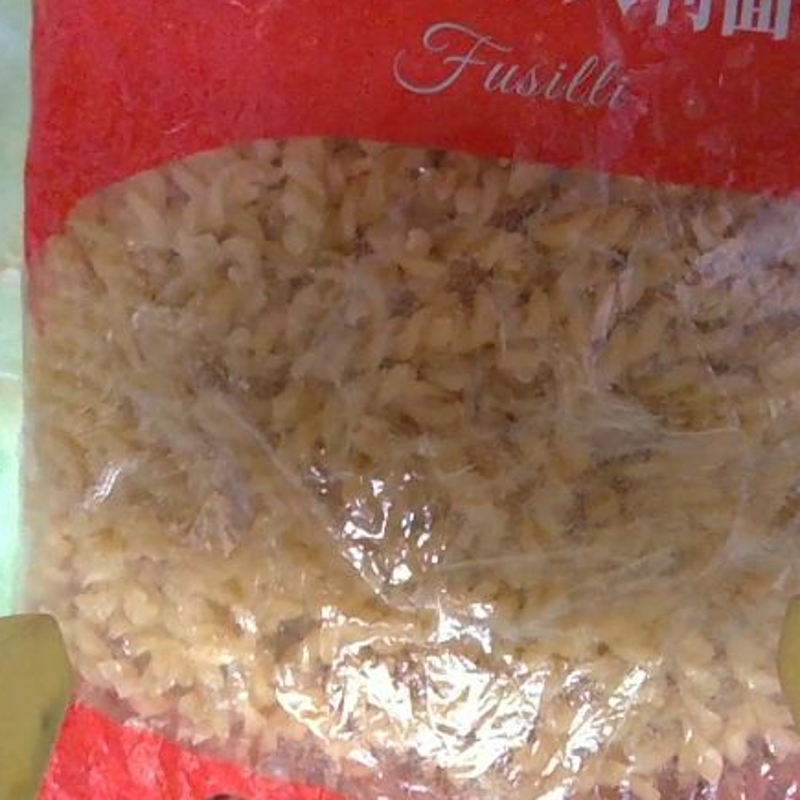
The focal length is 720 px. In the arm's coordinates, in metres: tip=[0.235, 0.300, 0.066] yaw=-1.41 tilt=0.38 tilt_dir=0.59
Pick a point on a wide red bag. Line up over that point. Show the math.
Wide red bag: pixel (510, 276)
Spot straight below the gripper: (439, 586)
Offset right in the picture ≈ 0.011 m
Offset up in the picture ≈ 0.048 m
Picture right, in the arm's axes = (cos(yaw), sin(yaw)) = (cos(-1.41), sin(-1.41)) = (0.160, -0.987)
Picture up, in the arm's axes = (-sin(yaw), cos(yaw)) = (0.987, 0.160)
Move = offset right × picture right + offset up × picture up = 0.011 × (0.160, -0.987) + 0.048 × (0.987, 0.160) = (0.049, -0.003) m
New position = tip + move = (0.235, 0.300) + (0.049, -0.003) = (0.284, 0.297) m
Distance to move = √(0.049² + (-0.003)²) = 0.049 m
Lined up before the move (within 0.02 m)? 0.049 ≥ 0.02, so no
